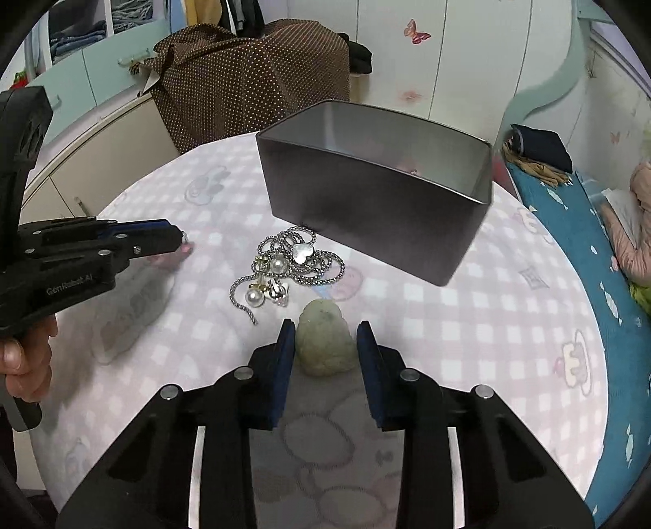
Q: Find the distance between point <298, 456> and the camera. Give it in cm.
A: 9.3 cm.
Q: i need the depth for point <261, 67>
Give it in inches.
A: 17.0 in.
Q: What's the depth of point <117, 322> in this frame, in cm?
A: 13.5 cm.
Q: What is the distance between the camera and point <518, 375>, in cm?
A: 10.7 cm.
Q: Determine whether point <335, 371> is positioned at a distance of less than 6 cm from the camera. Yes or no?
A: No.
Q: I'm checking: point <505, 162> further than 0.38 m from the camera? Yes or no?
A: Yes.
